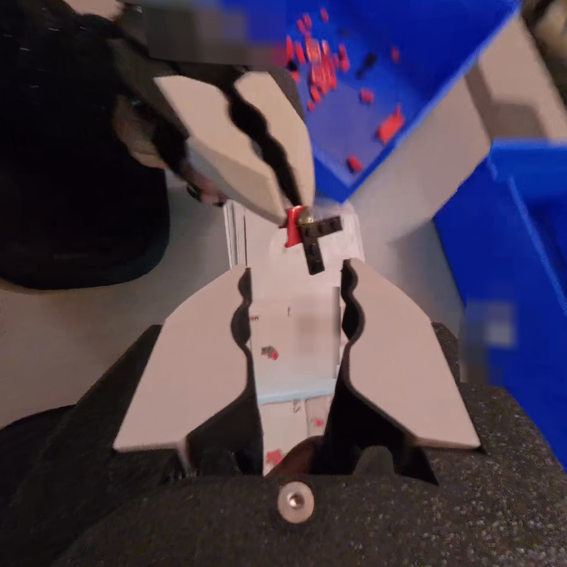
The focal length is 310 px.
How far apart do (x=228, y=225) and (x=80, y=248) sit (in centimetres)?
11.5

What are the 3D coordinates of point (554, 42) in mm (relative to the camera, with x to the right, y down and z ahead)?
(1864, -1655, 2042)

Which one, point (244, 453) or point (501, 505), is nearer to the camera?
point (501, 505)

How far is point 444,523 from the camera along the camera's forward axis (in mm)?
45

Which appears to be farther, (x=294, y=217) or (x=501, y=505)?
(x=294, y=217)

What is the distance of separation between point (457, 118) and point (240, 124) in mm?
387

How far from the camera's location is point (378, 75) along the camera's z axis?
393 mm

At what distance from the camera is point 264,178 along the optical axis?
0.463 feet

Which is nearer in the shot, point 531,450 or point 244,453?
point 531,450

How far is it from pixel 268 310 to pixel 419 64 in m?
0.401

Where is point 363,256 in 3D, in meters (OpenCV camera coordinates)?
(0.083, -0.028, 0.313)

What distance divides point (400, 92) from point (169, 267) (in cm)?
36.0

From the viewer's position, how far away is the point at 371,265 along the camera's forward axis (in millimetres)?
312

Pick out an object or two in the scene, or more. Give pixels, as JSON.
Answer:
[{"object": "booklet", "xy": [291, 319]}]

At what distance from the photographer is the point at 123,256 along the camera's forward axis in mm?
243

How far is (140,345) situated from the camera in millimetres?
87

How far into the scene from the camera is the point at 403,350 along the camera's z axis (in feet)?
0.265

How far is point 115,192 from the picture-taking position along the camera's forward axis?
25.7 centimetres
